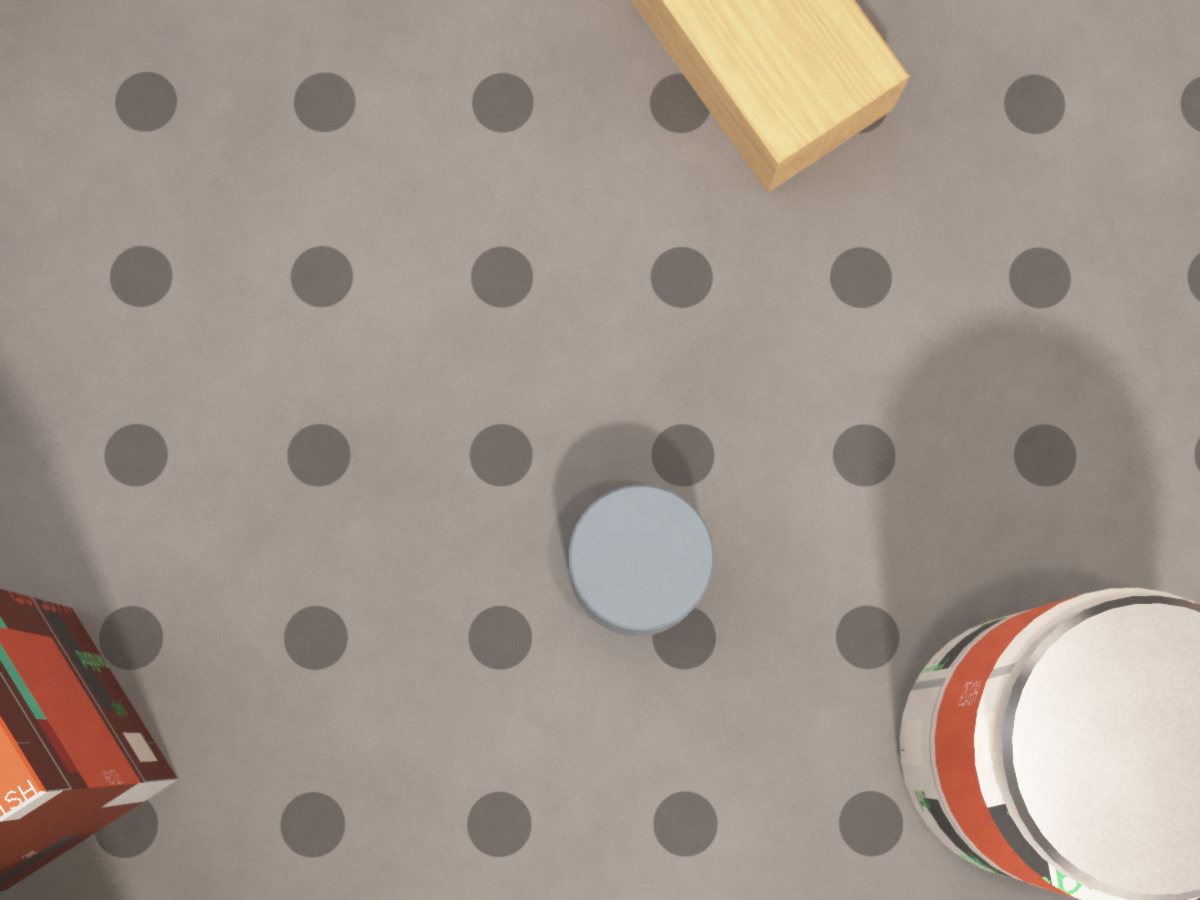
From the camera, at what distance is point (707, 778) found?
63.3cm

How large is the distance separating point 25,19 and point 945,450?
313mm

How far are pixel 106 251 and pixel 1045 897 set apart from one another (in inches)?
13.47

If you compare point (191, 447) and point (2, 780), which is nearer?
point (2, 780)

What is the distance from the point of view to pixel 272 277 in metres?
0.65

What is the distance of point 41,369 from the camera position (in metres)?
0.65

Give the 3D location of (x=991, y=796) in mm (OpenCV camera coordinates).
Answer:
(93, 83, 510)

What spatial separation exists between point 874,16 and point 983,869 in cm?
26.3

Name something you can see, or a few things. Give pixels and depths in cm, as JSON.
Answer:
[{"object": "cylinder", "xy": [640, 560], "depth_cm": 60.4}]

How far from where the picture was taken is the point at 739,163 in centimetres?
65.8

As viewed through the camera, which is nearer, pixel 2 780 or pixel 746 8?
pixel 2 780

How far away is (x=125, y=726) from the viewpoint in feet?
1.98

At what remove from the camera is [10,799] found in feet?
1.54

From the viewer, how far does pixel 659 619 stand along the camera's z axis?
1.975 ft

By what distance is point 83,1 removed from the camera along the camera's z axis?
662 mm

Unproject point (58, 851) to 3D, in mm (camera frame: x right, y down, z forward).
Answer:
(-155, 115, 612)

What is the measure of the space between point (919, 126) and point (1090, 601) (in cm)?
20.0
